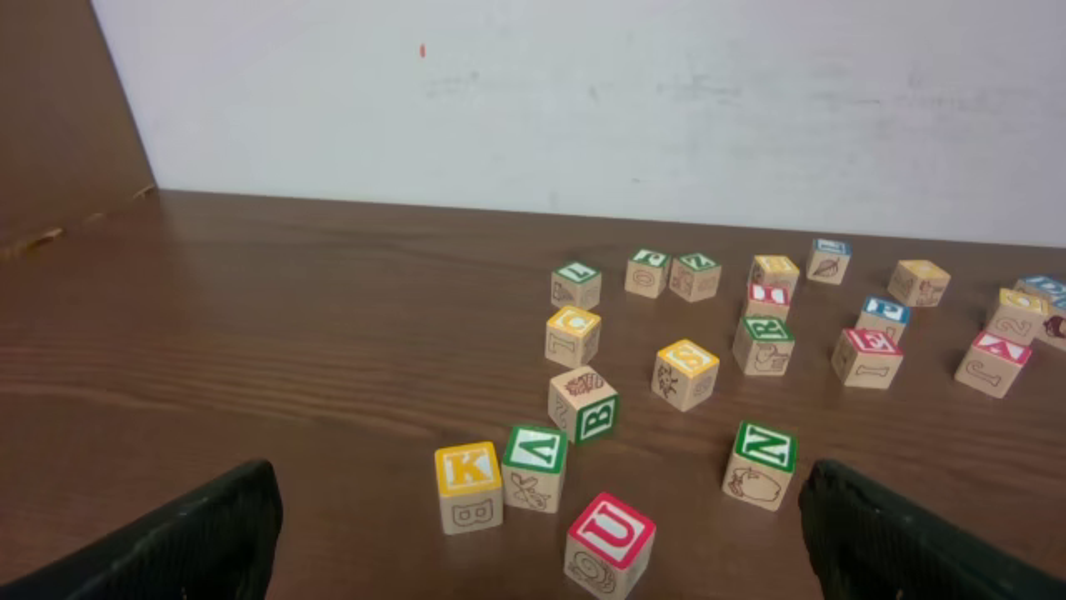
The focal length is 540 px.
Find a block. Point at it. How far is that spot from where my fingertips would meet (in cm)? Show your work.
Where the fingertips would meet: at (531, 492), depth ≈ 9.5 cm
Block: at (612, 532), depth ≈ 23.9 cm
Forward = object depth - fingertip depth = 23.9 - 9.5 = 14.4 cm
Right of the fingertips ≈ 3.4 cm
Down from the fingertips ≈ 6.9 cm
Distance = sqrt(forward^2 + right^2 + down^2) = sqrt(14.4^2 + 3.4^2 + 6.9^2) = 16.3 cm
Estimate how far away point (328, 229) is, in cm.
57.3
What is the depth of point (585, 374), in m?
0.330
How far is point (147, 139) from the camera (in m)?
0.633
